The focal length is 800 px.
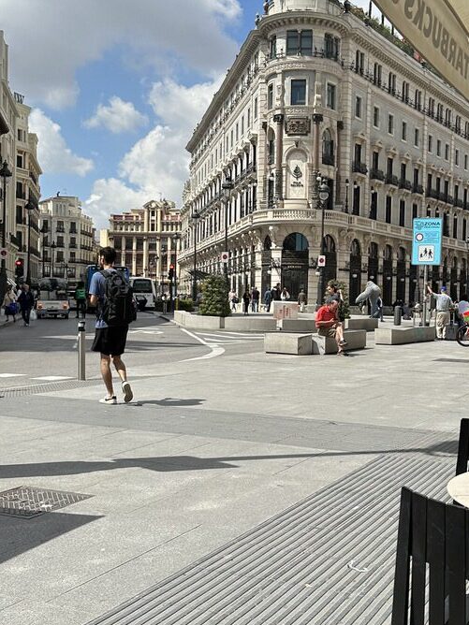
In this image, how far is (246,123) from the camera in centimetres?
6099

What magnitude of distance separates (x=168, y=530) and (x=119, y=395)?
624 cm

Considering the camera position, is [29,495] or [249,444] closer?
[29,495]

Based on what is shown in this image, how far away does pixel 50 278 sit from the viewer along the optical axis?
196 feet

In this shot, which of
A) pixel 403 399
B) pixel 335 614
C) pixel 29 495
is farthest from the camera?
pixel 403 399

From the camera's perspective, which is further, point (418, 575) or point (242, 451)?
point (242, 451)

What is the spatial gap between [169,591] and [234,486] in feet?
6.65

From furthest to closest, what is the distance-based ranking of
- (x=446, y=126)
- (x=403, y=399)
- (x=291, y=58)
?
(x=446, y=126) → (x=291, y=58) → (x=403, y=399)

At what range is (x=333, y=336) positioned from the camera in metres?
19.2

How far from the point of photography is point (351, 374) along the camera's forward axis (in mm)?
14256

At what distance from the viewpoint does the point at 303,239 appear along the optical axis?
174ft

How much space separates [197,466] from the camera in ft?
21.5

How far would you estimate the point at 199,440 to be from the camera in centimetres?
772

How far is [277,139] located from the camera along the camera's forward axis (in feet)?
175

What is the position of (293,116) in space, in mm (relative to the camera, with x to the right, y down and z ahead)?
(3947, -13037, 52624)

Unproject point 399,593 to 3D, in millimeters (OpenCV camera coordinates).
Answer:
(465, 793, 2217)

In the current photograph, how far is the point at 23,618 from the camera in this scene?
3584mm

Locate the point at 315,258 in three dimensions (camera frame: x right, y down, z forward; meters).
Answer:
(5.42, -3.57, 52.39)

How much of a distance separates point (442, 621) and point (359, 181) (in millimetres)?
55933

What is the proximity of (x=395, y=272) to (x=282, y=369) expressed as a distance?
156 feet

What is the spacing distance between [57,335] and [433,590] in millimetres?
25939

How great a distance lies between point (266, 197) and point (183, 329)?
25.5 meters

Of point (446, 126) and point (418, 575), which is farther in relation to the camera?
point (446, 126)
